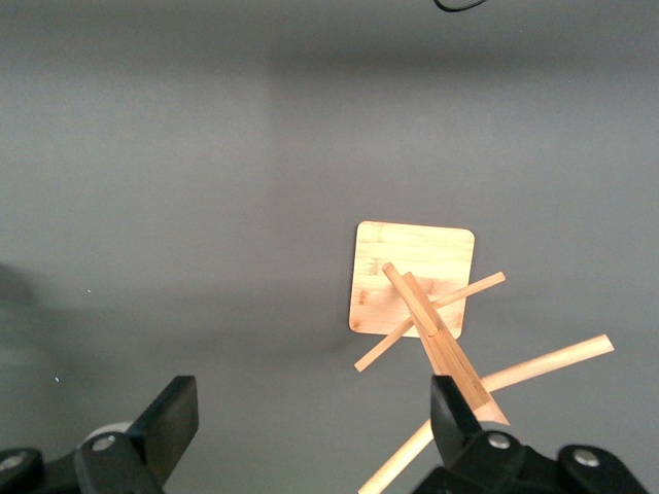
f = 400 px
Relative to the camera, the spot at pixel (379,406) sits at a depth of 60.5 centimetres.
Relative to the camera, the spot at pixel (289,305) sits at a depth of 58.4 centimetres.
Relative to the camera, the spot at pixel (104,70) sits at a depth of 53.9 centimetres.
Relative to the camera, the spot at pixel (186,163) sits at a depth of 55.6 centimetres.
Relative to the camera, the spot at pixel (135,447) sits at a depth of 11.2 centimetres.
Relative to the camera, the spot at pixel (183,69) sits at a depth of 53.6 centimetres.
The spot at pixel (373,410) has a depth from the camera of 60.6 centimetres.
distance from the spot at pixel (289,305) to the spot at pixel (373,410) is roughly 20.7 centimetres
